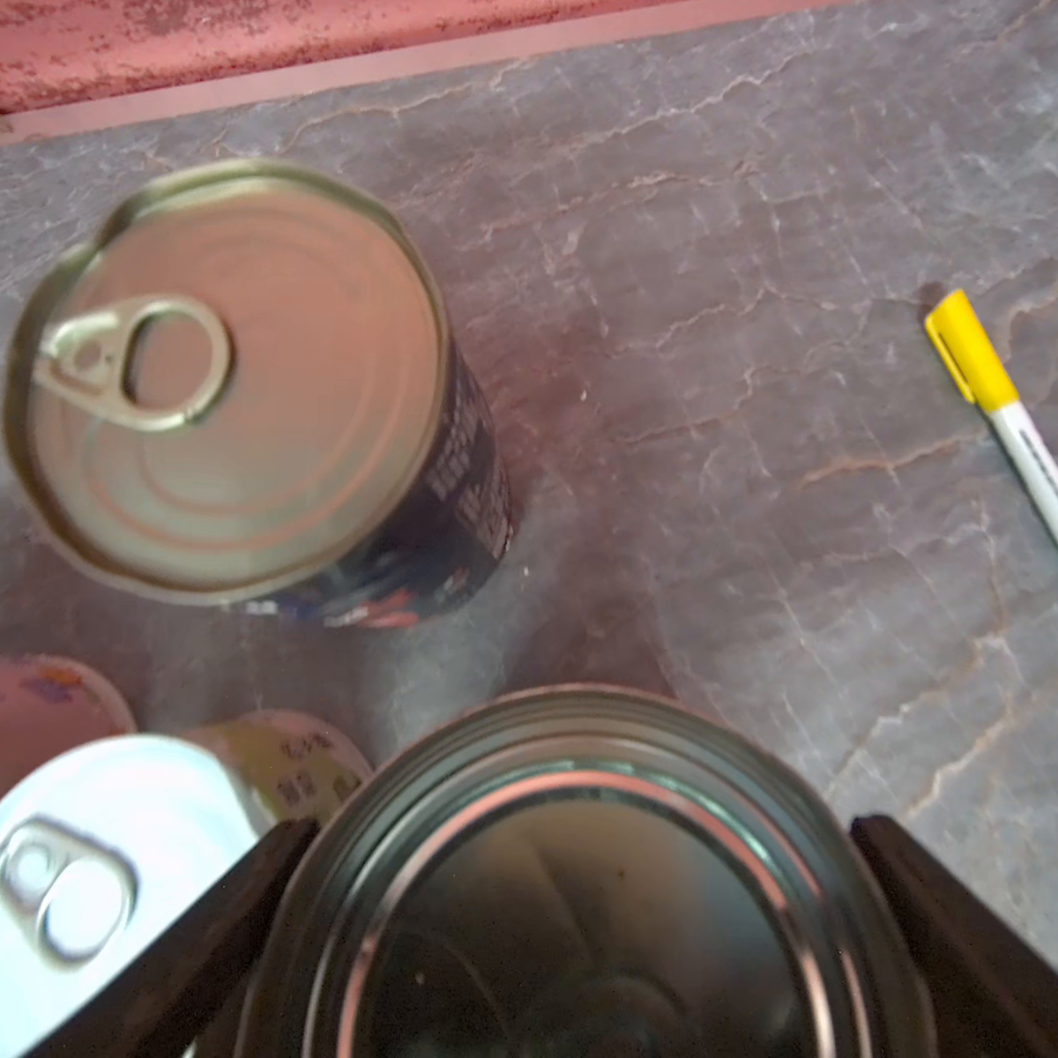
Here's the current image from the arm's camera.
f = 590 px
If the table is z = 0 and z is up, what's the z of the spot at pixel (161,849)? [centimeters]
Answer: 6.1
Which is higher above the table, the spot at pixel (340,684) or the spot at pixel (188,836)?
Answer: spot at pixel (188,836)
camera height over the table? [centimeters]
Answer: 19.9
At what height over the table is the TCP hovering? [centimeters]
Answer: 9.4
